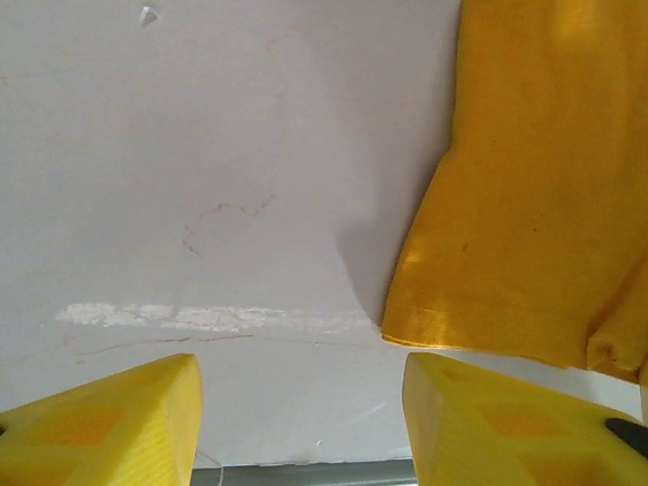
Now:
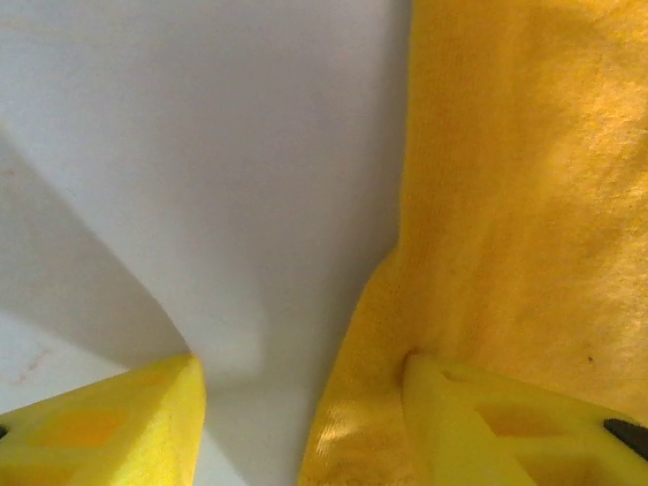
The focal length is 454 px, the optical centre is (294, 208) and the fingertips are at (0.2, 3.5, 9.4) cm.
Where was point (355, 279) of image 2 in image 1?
[426, 170]
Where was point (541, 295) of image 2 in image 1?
[512, 187]
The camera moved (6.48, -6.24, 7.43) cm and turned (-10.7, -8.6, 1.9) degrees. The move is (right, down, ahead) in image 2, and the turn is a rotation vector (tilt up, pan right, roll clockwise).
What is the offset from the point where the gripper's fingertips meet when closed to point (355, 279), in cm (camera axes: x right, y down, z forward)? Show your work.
Match in image 1: (426, 170)
Lens distortion: small
Corrected for the turn = (426, 170) rotated by (10.7, 8.6, -1.9) degrees = (508, 71)
Parallax in y = 71 - 279 = -208 px
Pixels from centre = 71 - 208 = -137 px
Depth = (focal length * move down - pixels from centre * move ahead) / parallax = (454 * (-6.24) - (-137) * 7.43) / (-208) = (-2832.96 - (-1017.91)) / (-208) = -1815.05 / (-208) = 8.7 cm
Right of the camera = (x - centre x) * depth / focal length = (355 - 294) * 8.7 / 454 = 1.2 cm
Down from the camera = (y - centre y) * depth / focal length = (279 - 208) * 8.7 / 454 = 1.4 cm
From the fingertips = (right, down, depth) - fingertips = (1.2, 1.4, 8.7) - (0.2, 3.5, 9.4) = (1.0, -2.1, -0.7) cm
Is that point where the fingertips would close? no
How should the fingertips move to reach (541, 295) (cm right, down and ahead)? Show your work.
Match in image 1: (512, 187)
Lens distortion: small
Corrected for the turn = (512, 187) rotated by (10.7, 8.6, -1.9) degrees = (609, 85)
Parallax in y = 85 - 295 = -210 px
Pixels from centre = 85 - 208 = -123 px
Depth = (focal length * move down - pixels from centre * move ahead) / parallax = (454 * (-6.24) - (-123) * 7.43) / (-210) = (-2832.96 - (-913.89)) / (-210) = -1919.07 / (-210) = 9.1 cm
Right of the camera = (x - centre x) * depth / focal length = (541 - 294) * 9.1 / 454 = 5.0 cm
Down from the camera = (y - centre y) * depth / focal length = (295 - 208) * 9.1 / 454 = 1.7 cm
From the fingertips = (right, down, depth) - fingertips = (5.0, 1.7, 9.1) - (0.2, 3.5, 9.4) = (4.8, -1.8, -0.3) cm
Is that point where the fingertips would close? maybe
